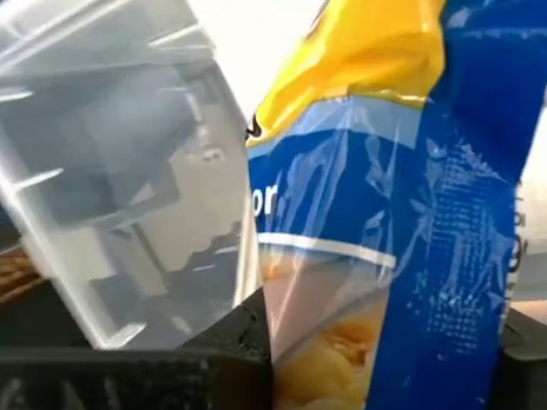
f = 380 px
- the yellow-blue Maruchan packet at 410,216 depth (from camera): 0.056 metres
- true distance the yellow-blue Maruchan packet at 410,216 to pixel 22,180: 0.173 metres
- depth at pixel 22,180: 0.174 metres
- pixel 301,345 z-depth: 0.061 metres
